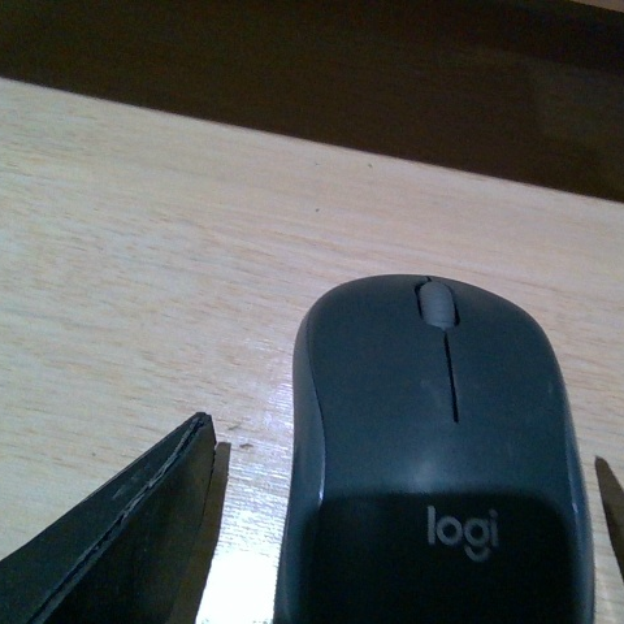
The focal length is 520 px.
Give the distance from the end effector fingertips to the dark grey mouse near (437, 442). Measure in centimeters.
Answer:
1.3 centimeters
